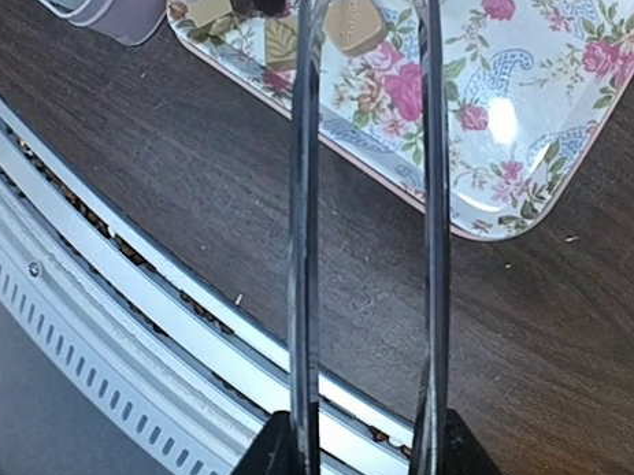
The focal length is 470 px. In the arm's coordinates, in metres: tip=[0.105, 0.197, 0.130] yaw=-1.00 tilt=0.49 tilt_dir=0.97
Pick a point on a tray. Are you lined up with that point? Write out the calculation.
Tray: at (529, 130)
Where the gripper would land: (417, 304)
Error right in the image ≈ 0.052 m
Error up in the image ≈ 0.079 m
Image right, in the arm's axes = (cos(yaw), sin(yaw)) = (cos(-1.00), sin(-1.00)) = (0.540, -0.841)
Image up, in the arm's axes = (-sin(yaw), cos(yaw)) = (0.841, 0.540)
Move = error right · image right + error up · image up = 0.052 · (0.540, -0.841) + 0.079 · (0.841, 0.540) = (0.095, -0.001) m
Goal = tip + move = (0.105, 0.197) + (0.095, -0.001) = (0.200, 0.196) m
Length of the move = √(0.095² + (-0.001)²) = 0.095 m
Lined up (within 0.02 m)? 0.095 ≥ 0.02, so no
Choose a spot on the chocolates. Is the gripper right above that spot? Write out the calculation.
Chocolates: at (358, 21)
Where the gripper would land: (417, 304)
Error right in the image ≈ -0.022 m
Error up in the image ≈ 0.130 m
Image right, in the arm's axes = (cos(yaw), sin(yaw)) = (cos(-1.00), sin(-1.00)) = (0.540, -0.841)
Image up, in the arm's axes = (-sin(yaw), cos(yaw)) = (0.841, 0.540)
Move = error right · image right + error up · image up = -0.022 · (0.540, -0.841) + 0.130 · (0.841, 0.540) = (0.097, 0.089) m
Goal = tip + move = (0.105, 0.197) + (0.097, 0.089) = (0.202, 0.286) m
Length of the move = √(0.097² + 0.089²) = 0.132 m
Lined up (within 0.02 m)? 0.132 ≥ 0.02, so no
